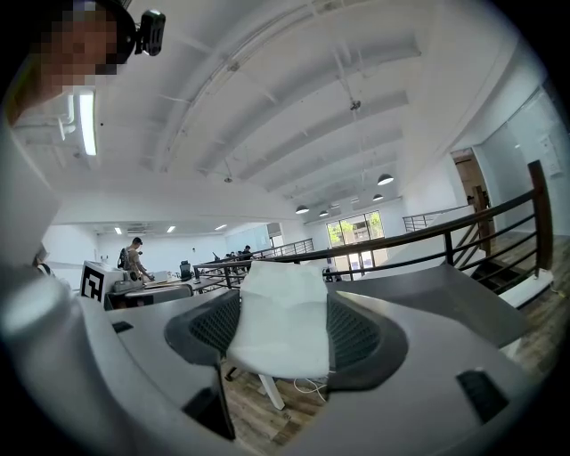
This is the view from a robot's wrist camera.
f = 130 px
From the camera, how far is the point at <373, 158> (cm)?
443.4cm
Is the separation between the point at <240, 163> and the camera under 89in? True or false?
false
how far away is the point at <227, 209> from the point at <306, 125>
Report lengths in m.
3.679m
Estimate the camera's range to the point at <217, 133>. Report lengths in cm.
258.8cm
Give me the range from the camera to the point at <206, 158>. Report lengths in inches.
128.8in
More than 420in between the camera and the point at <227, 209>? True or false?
false
